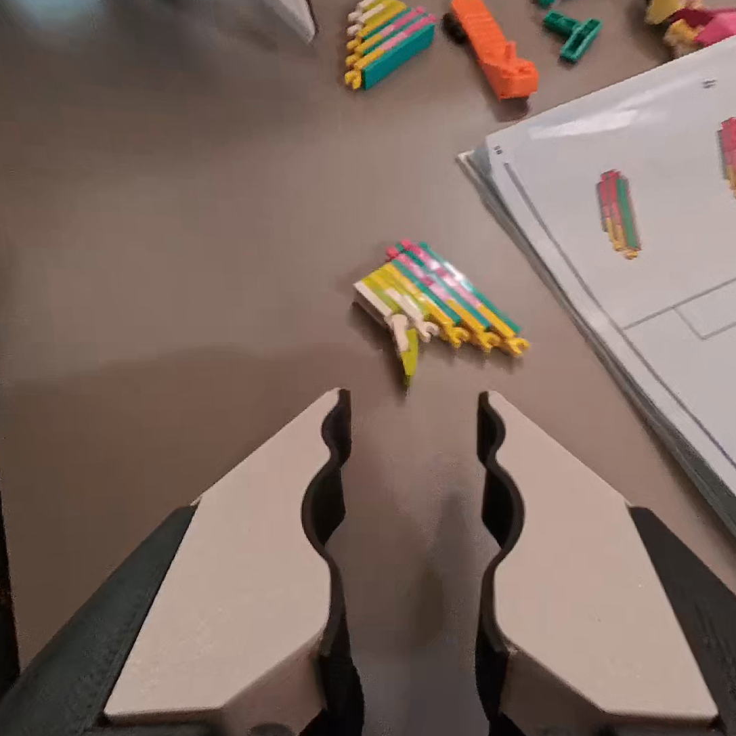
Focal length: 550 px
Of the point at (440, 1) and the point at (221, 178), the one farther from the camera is the point at (440, 1).
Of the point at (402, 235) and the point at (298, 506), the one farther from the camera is the point at (402, 235).
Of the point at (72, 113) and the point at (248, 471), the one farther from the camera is the point at (72, 113).
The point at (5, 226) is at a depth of 20.9cm.
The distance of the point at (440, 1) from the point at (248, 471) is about 27.5cm.
